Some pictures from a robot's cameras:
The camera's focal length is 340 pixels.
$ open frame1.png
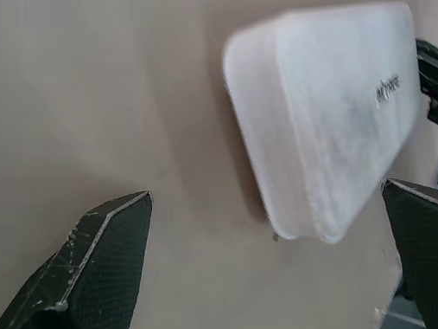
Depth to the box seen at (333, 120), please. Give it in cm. Depth: 13.3 centimetres.
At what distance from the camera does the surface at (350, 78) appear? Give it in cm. Its depth is about 14.5 centimetres.
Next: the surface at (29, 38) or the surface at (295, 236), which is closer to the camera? The surface at (29, 38) is closer.
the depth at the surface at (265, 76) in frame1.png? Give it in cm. I'd say 11.4 centimetres.
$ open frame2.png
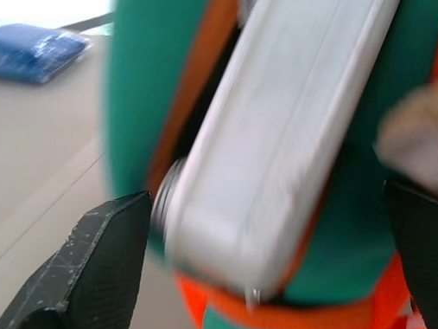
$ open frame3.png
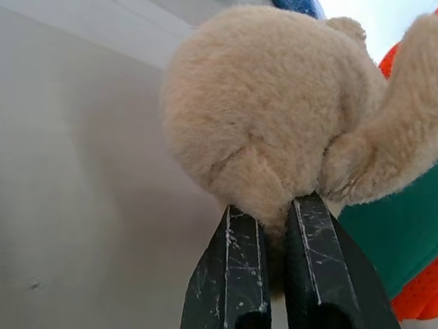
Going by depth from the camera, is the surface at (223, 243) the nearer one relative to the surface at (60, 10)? Yes
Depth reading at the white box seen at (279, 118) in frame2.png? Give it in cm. Somewhere near 7.9 centimetres.
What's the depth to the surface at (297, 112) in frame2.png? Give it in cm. Somewhere near 7.8 centimetres.
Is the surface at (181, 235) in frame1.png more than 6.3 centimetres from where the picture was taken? Yes
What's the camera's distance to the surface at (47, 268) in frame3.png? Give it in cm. About 9.7 centimetres.
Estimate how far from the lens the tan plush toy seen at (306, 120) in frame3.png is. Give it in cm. It's about 7.9 centimetres away.
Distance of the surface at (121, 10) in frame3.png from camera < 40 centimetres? Yes
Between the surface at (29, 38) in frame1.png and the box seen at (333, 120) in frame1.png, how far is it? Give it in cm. 10.3 centimetres or so.
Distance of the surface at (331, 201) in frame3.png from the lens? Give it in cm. Roughly 8.5 centimetres from the viewpoint.
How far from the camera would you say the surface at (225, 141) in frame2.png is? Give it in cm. About 8.3 centimetres from the camera.
